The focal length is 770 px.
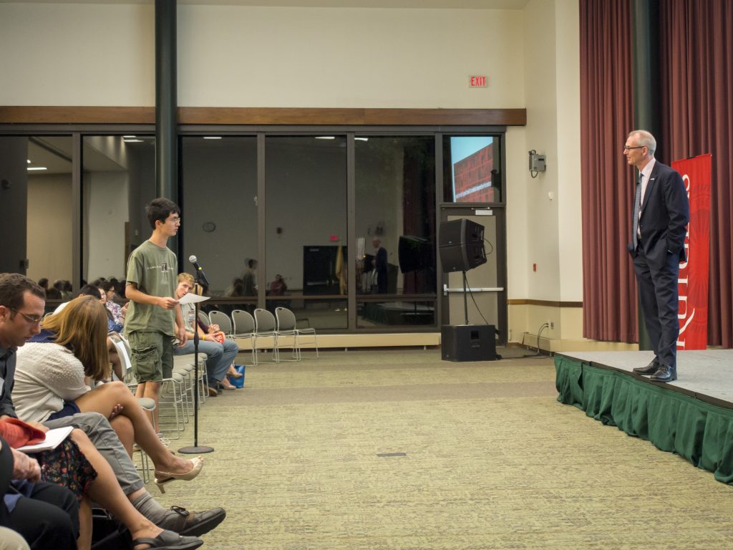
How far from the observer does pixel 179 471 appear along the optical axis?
3.15m

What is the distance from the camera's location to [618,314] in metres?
8.45

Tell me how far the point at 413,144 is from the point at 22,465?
9.24m

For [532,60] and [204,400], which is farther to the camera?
[532,60]

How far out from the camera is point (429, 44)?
10.6 m

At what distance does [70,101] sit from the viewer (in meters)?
10.2

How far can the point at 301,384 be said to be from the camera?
7.29 m

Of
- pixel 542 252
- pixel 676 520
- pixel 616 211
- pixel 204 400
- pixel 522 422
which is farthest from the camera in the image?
pixel 542 252

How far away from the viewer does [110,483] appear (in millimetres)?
2439

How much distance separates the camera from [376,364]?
8.88m

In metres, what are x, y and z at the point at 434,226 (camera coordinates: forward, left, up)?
(10.76, -0.95, 0.68)

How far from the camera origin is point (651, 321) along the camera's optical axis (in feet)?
15.4

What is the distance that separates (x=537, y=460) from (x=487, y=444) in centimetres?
47

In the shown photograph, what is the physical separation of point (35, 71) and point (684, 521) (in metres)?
9.79

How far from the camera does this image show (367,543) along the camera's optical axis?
277 centimetres

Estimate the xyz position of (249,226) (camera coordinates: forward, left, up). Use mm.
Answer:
(10953, 1670, 689)

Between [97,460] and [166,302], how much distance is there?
69.8 inches

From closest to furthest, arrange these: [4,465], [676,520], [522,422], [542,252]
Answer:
1. [4,465]
2. [676,520]
3. [522,422]
4. [542,252]

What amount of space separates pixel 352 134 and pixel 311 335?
2848 millimetres

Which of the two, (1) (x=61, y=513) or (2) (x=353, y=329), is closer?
(1) (x=61, y=513)

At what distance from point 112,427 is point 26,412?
340 mm

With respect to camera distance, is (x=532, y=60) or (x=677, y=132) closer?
(x=677, y=132)

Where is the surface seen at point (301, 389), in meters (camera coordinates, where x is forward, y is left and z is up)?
(6.93, 0.58, -1.03)
